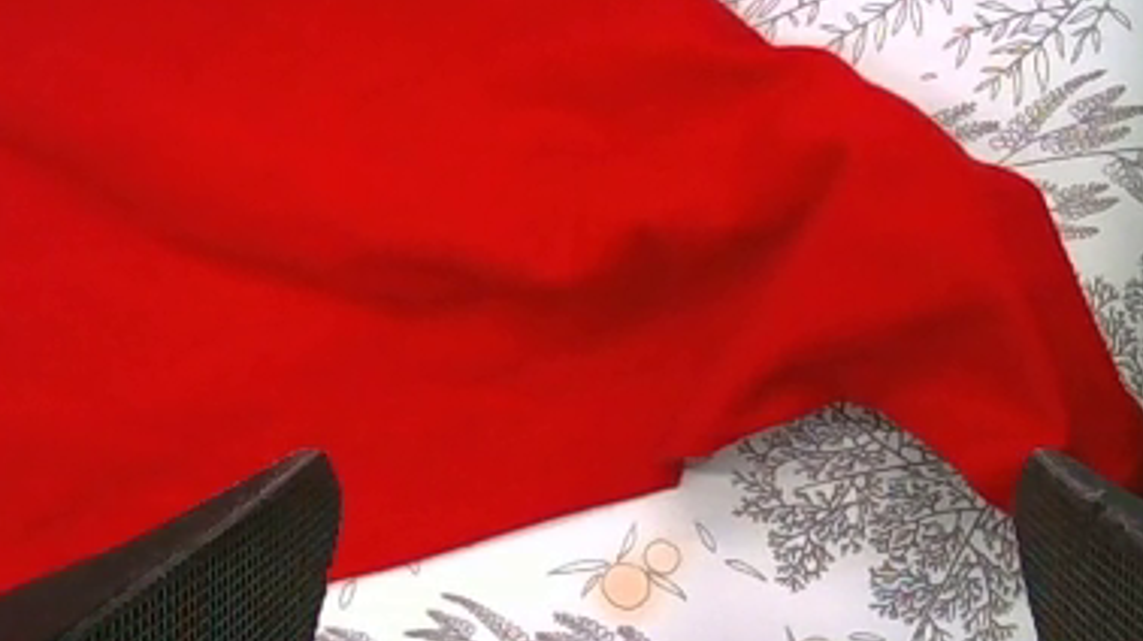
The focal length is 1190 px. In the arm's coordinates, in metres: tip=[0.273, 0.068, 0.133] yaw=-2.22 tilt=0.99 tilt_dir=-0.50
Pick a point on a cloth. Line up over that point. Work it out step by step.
Cloth: pixel (170, 143)
Spot straight below the gripper: (807, 462)
Offset right in the image ≈ -0.161 m
Offset up in the image ≈ 0.081 m
Image right, in the arm's axes = (cos(yaw), sin(yaw)) = (cos(-2.22), sin(-2.22)) = (-0.605, -0.797)
Image up, in the arm's axes = (-sin(yaw), cos(yaw)) = (0.797, -0.605)
Move = offset right × image right + offset up × image up = -0.161 × (-0.605, -0.797) + 0.081 × (0.797, -0.605) = (0.162, 0.079) m
Target = tip + move = (0.273, 0.068) + (0.162, 0.079) = (0.435, 0.147) m
Length of the move = √(0.162² + 0.079²) = 0.180 m
Lined up to begin with (within 0.02 m)? 0.180 ≥ 0.02, so no
